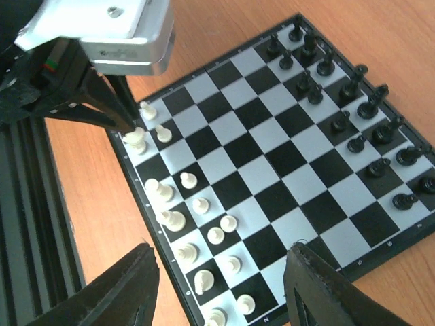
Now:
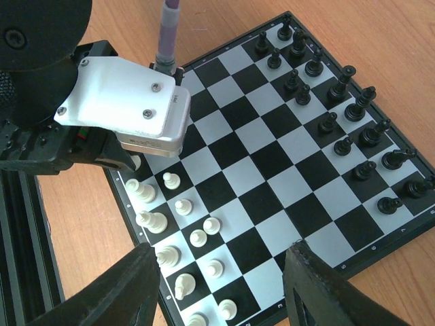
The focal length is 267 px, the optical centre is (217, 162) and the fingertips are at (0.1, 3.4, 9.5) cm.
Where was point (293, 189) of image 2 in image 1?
[308, 186]
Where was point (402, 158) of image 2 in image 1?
[417, 154]
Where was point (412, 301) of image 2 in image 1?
[431, 297]
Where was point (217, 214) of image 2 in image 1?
[233, 212]
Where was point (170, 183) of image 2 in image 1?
[188, 183]
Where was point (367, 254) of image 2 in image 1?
[383, 250]
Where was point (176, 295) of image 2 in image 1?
[196, 290]
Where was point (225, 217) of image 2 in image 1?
[241, 215]
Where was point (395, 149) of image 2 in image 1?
[409, 146]
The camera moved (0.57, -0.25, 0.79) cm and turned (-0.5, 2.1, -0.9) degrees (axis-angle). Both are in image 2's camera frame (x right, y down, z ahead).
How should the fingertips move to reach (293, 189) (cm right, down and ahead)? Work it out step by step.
Same point in image 1: (308, 186)
Lens distortion: small
With the camera's turn undone = (308, 186) rotated by (0.5, -2.1, 0.9) degrees = (297, 185)
Shift in x = 297 − 293 = 4 px, too small to triangulate
Depth by eye ≈ 25.6 cm
Right of the camera = (x − centre x) × depth / focal length = (293 − 217) × 25.6 / 267 = 7.3 cm
Down from the camera = (y − centre y) × depth / focal length = (189 − 162) × 25.6 / 267 = 2.6 cm
Offset = (right, down, depth) − fingertips = (7.3, 2.6, 25.6) − (0.1, 3.4, 9.5) = (7.2, -0.8, 16.1) cm
Between the fingers? no
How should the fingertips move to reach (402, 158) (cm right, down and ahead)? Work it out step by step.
Same point in image 1: (417, 154)
Lens distortion: small
With the camera's turn undone = (417, 154) rotated by (0.5, -2.1, 0.9) degrees = (402, 155)
Shift in y = 155 − 158 = -3 px, too small to triangulate
Depth by eye ≈ 23.4 cm
Right of the camera ≈ 16.4 cm
Down from the camera ≈ -0.4 cm
Offset = (right, down, depth) − fingertips = (16.4, -0.4, 23.4) − (0.1, 3.4, 9.5) = (16.3, -3.8, 13.9) cm
Between the fingers? no
